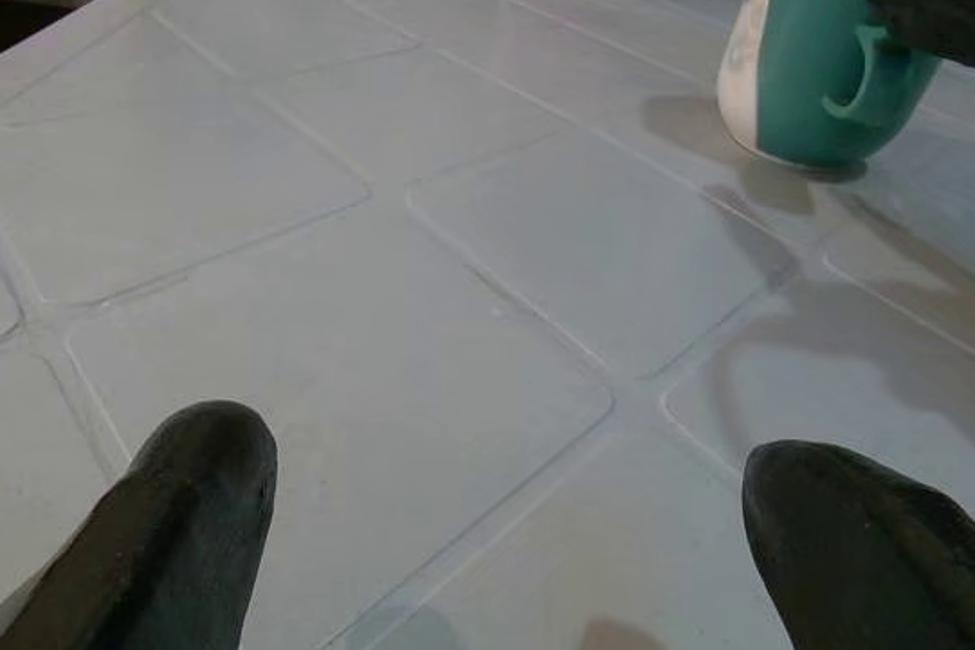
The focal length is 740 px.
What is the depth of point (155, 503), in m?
0.072
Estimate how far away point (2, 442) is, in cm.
14.1
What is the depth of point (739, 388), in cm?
18.6
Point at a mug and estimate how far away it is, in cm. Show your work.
Location: (819, 85)
Endpoints: (730, 38), (916, 102)
Size in the image = √((916 - 730)² + (102 - 38)²) = 197 px
Actual size ≈ 7.8 cm
Depth = focal length × actual size / size in the image = 740 × 7.8 / 197 = 29.3 cm
